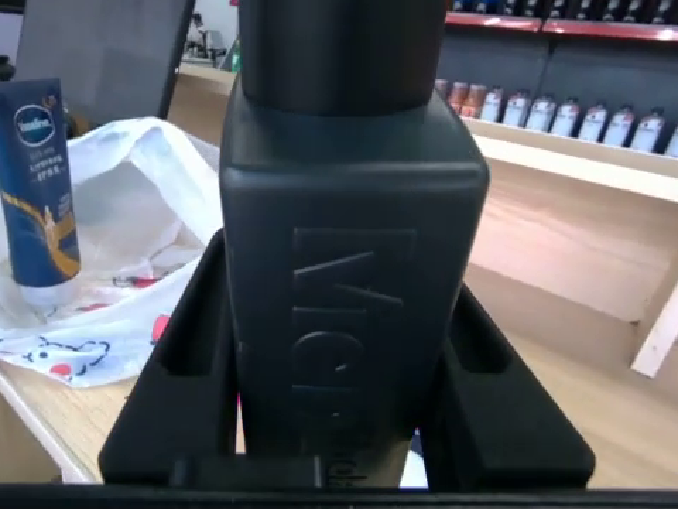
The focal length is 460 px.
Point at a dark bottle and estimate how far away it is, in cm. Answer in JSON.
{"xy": [352, 161], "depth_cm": 5.6}
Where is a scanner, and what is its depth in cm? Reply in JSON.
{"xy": [334, 330], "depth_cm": 7.0}
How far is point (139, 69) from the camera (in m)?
0.586
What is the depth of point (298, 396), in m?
0.079
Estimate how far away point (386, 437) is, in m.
0.086
